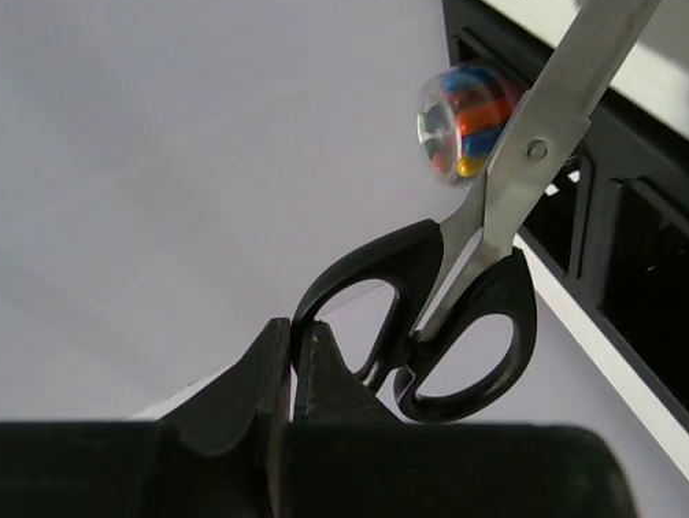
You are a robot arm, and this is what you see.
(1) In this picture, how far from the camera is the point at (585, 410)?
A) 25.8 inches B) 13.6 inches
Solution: A
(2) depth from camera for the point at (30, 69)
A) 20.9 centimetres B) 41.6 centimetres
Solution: B
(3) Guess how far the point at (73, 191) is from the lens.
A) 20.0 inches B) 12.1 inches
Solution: A
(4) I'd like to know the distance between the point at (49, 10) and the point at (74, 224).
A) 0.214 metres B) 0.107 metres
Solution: A
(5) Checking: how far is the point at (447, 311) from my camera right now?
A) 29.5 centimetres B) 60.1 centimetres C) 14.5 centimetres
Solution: C
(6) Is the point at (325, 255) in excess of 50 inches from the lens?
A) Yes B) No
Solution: B
